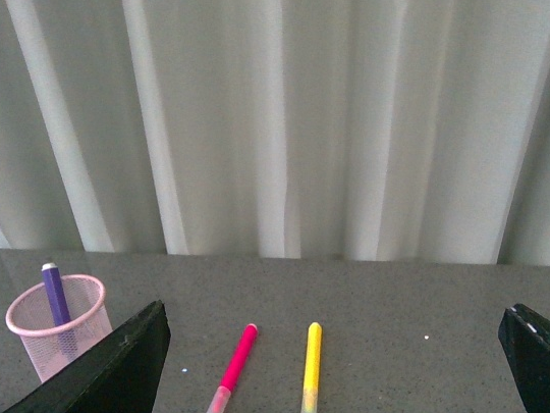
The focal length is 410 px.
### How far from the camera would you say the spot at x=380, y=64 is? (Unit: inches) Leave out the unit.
20.5

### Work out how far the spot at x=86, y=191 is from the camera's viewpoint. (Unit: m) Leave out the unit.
0.625

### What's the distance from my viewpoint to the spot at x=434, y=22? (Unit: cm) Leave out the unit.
50.5

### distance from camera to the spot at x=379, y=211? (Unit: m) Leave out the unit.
0.598

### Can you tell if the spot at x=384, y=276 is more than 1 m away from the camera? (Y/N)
N

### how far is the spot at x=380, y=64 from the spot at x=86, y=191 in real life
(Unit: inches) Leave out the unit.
18.1

